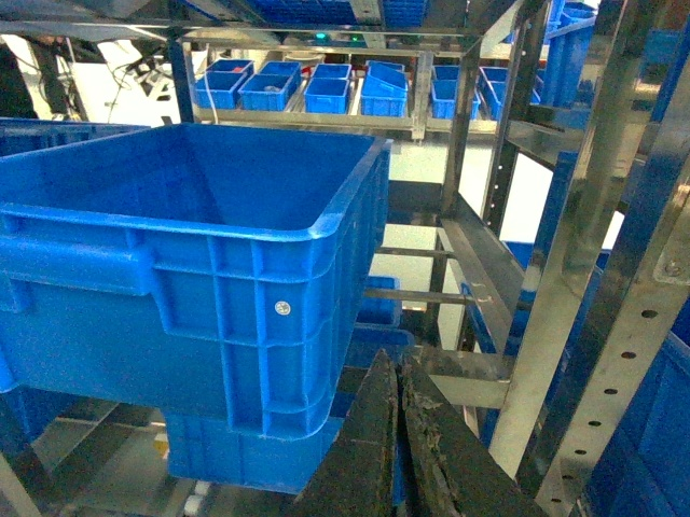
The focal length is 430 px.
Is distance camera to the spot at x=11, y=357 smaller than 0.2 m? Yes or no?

no

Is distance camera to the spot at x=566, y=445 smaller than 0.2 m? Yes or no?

no

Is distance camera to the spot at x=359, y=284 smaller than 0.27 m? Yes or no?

no

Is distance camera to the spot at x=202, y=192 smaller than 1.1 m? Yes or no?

yes

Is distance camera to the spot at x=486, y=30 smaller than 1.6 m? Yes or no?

yes

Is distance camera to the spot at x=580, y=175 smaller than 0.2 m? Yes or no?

no

